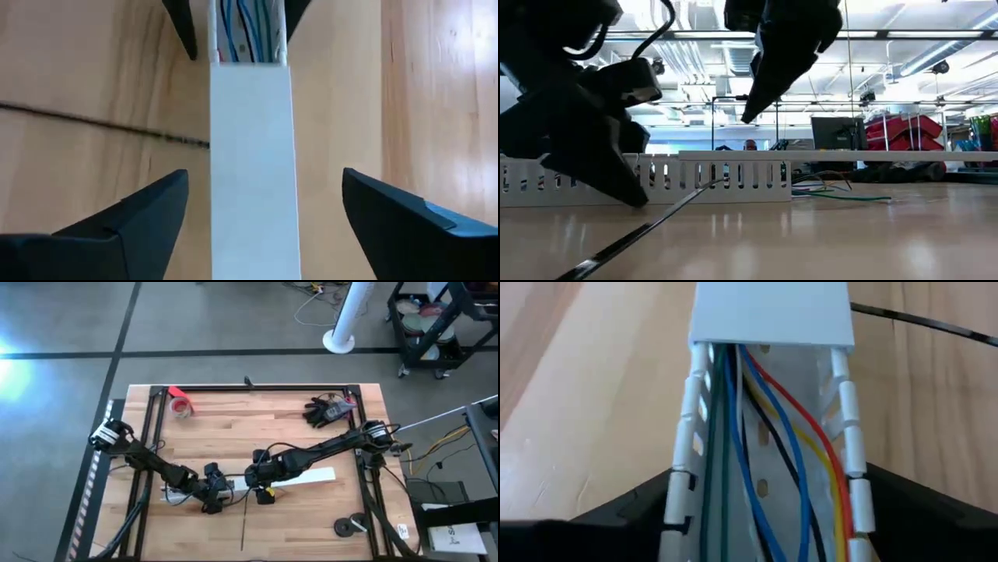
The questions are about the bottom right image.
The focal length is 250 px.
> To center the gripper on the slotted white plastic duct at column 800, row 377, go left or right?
Right
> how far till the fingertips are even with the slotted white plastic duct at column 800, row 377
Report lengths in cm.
3.5 centimetres
